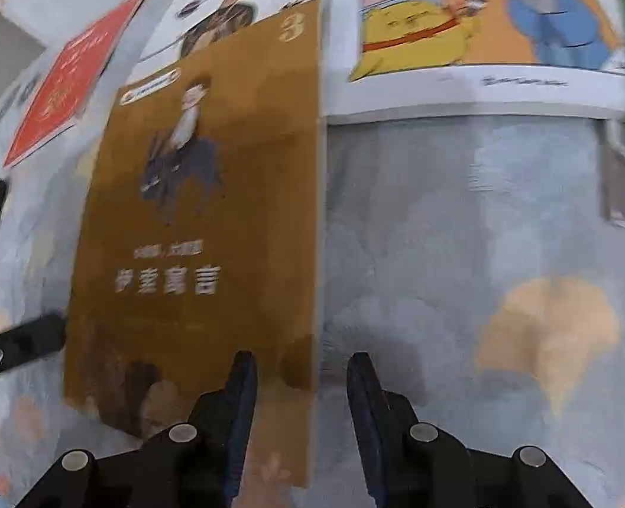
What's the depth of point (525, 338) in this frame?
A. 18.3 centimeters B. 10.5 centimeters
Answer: B.
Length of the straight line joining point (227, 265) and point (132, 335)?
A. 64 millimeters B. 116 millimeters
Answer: A.
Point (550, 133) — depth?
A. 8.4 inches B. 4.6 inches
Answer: B.
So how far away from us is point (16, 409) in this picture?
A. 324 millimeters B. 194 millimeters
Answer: B.
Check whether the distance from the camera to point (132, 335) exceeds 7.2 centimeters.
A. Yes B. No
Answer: A.
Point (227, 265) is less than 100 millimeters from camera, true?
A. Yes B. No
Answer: B.
